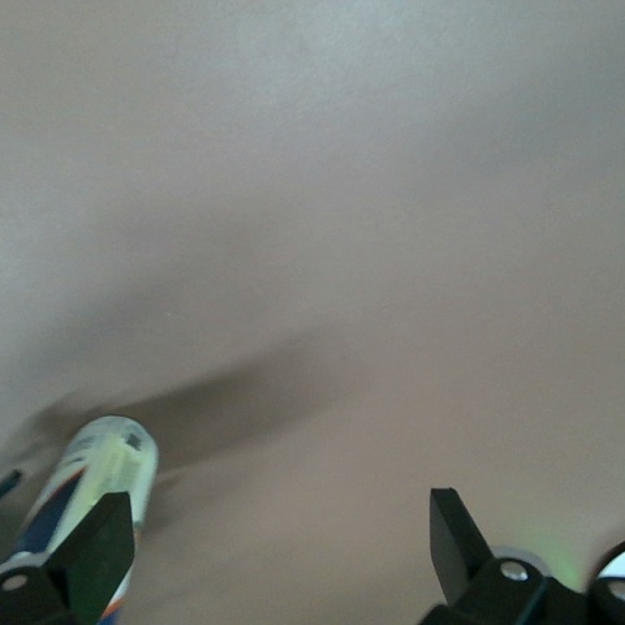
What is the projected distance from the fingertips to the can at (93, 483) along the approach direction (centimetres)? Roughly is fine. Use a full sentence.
The approach-axis offset between the TCP and the can at (93, 483) is 18cm.
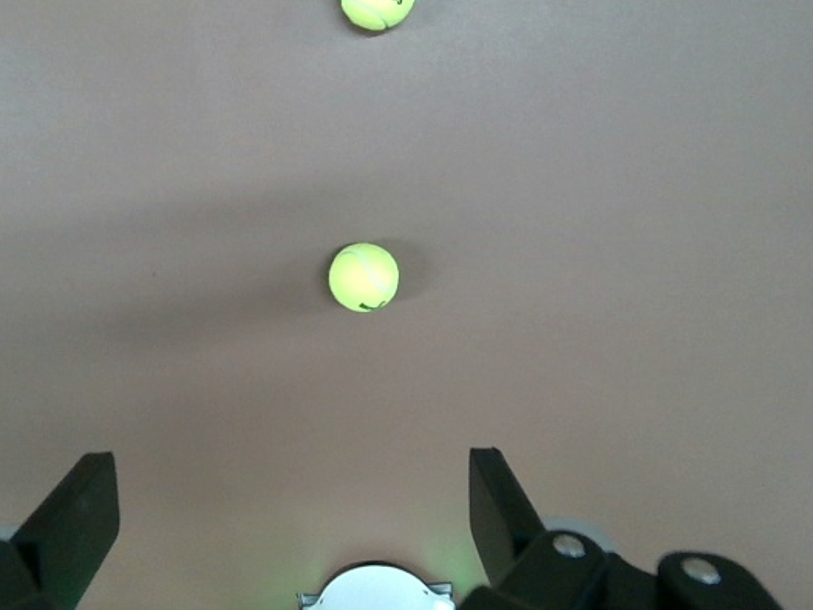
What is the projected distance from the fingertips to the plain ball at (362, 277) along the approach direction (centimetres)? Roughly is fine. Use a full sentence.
The approach-axis offset between the TCP and the plain ball at (362, 277) is 40cm.
